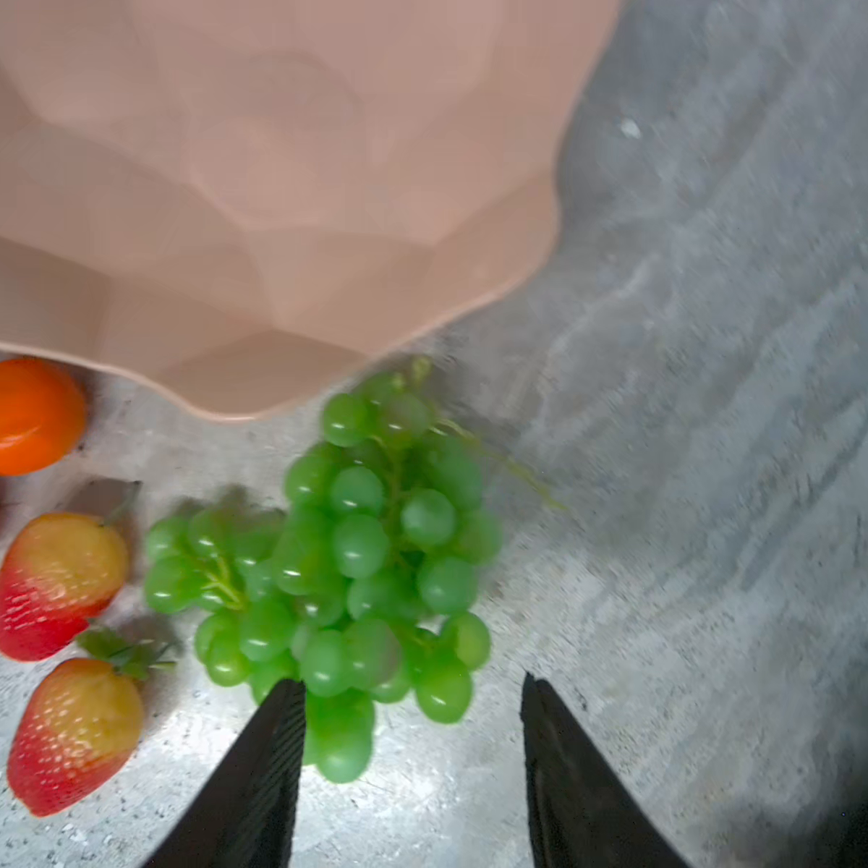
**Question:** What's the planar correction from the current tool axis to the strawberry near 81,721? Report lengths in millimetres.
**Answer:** 110 mm left, 72 mm down

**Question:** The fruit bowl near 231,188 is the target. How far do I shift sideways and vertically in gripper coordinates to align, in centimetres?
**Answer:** 7.5 cm left, 7.9 cm up

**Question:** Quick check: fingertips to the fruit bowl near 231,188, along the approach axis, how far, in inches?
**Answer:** About 6.9 in

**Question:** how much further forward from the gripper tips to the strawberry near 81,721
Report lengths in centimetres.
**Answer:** About 4.6 cm

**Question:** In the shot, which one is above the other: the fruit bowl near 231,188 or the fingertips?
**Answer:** The fruit bowl near 231,188

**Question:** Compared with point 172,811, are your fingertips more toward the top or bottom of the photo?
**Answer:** Top

